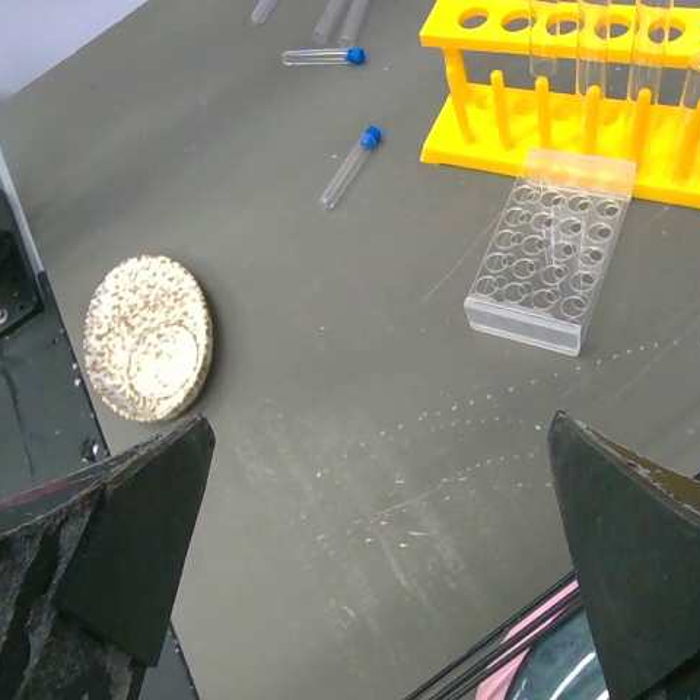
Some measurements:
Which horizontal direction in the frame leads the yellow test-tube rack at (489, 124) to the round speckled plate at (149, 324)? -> left
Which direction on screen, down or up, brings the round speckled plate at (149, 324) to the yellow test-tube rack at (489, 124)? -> up
